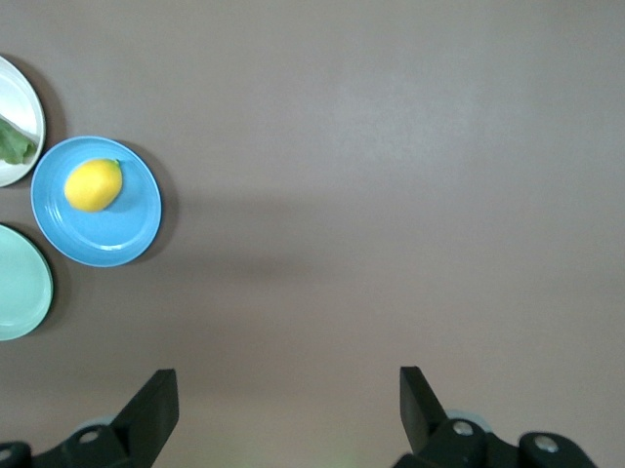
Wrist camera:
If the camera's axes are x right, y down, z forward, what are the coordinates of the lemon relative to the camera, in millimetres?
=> -303, -70, 513
